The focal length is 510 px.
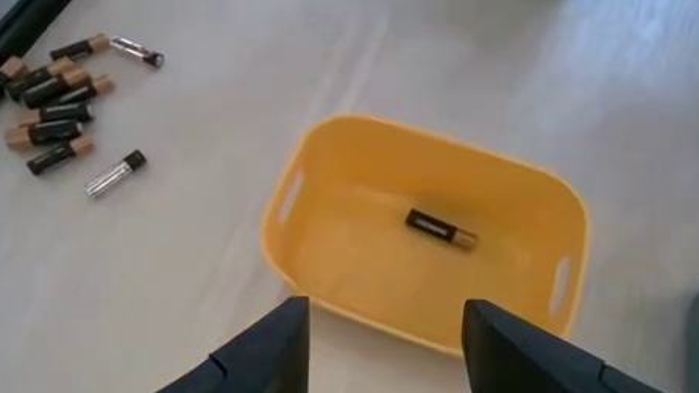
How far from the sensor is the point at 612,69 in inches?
15.49

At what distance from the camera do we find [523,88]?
15.04 inches

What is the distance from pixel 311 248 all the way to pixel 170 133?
5.30 inches

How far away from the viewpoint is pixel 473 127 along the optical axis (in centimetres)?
36.2

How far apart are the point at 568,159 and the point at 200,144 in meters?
0.25

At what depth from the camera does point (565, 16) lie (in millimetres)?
422

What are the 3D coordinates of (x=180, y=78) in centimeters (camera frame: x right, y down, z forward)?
(-12.6, -8.7, 37.6)

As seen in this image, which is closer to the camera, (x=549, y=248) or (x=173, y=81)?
(x=549, y=248)

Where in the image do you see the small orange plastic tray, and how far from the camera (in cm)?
(308,237), 30.6 cm

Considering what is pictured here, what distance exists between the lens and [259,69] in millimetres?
383

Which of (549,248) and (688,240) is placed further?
(688,240)

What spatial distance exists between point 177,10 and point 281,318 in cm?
38.6

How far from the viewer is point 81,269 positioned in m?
0.30

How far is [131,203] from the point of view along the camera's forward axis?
1.054 feet

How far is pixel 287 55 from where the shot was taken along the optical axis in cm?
39.2

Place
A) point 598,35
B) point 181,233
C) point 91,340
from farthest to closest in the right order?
point 598,35 > point 181,233 > point 91,340

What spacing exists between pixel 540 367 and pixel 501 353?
0.036 ft

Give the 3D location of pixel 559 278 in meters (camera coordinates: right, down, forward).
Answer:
(0.107, 0.042, 0.261)
